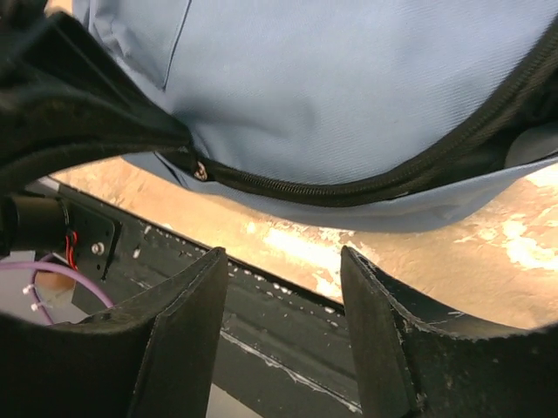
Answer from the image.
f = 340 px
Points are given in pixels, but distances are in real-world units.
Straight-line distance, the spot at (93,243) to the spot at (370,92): 37.0 centimeters.
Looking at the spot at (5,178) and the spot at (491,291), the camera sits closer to the spot at (5,178).
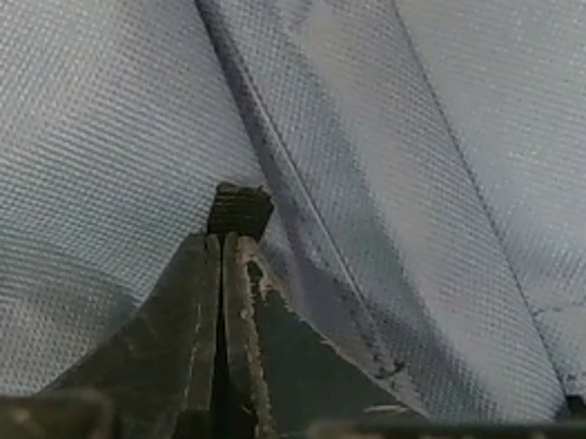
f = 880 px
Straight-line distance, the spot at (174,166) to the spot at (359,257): 3.7 centimeters.
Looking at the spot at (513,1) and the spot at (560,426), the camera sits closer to the spot at (560,426).
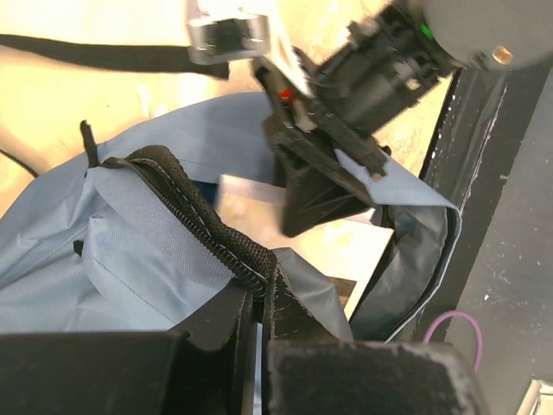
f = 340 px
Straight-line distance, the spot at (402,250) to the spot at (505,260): 21.5 centimeters.
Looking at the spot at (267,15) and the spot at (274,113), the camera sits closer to the spot at (267,15).
